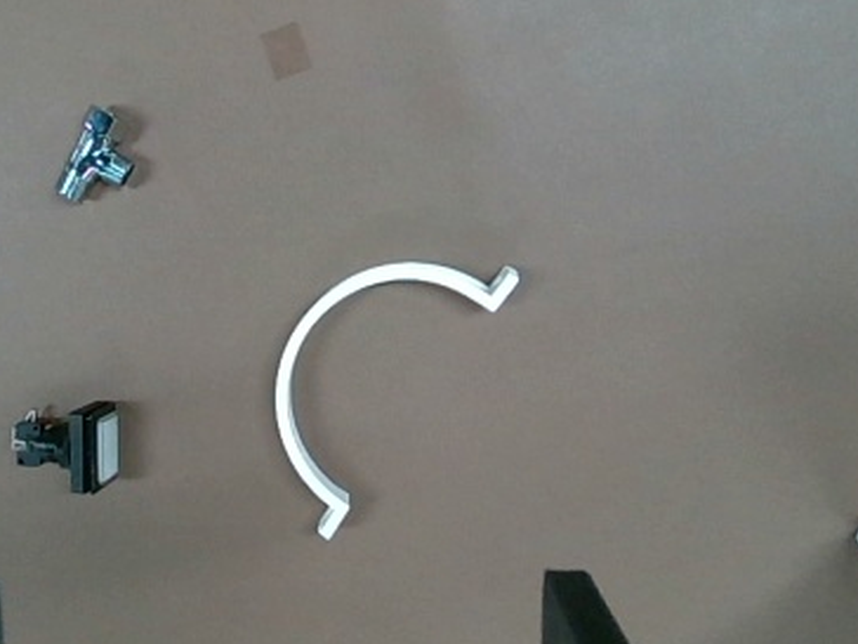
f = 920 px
What horizontal direction, left or right, takes the small metal fitting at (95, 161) to the white curved clip in this picture?
Answer: right
To get the small metal fitting onto the white curved clip, is the required image direction down or up?
Answer: down
moving the gripper 0.81 m forward: do the fingertips end up past the white curved clip? Reply YES or NO.
Answer: YES
